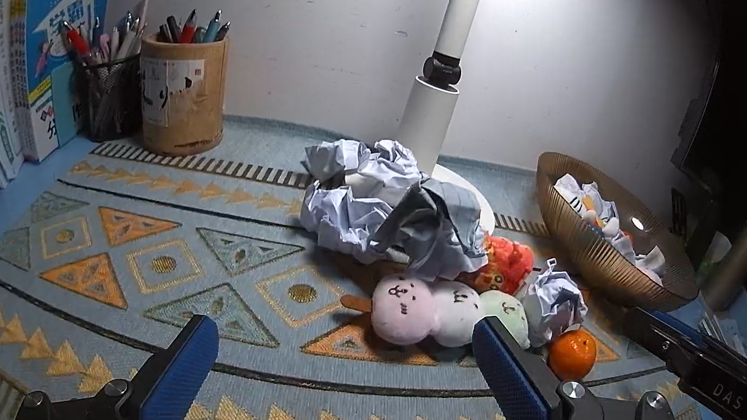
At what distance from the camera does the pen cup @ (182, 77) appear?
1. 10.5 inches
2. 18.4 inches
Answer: 1. 10.5 inches
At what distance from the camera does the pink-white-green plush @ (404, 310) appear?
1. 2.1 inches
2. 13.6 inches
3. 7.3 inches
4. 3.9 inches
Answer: 3. 7.3 inches
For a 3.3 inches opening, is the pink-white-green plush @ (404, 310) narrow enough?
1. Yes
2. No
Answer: 1. Yes
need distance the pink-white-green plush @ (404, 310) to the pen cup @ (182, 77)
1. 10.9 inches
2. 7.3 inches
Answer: 1. 10.9 inches
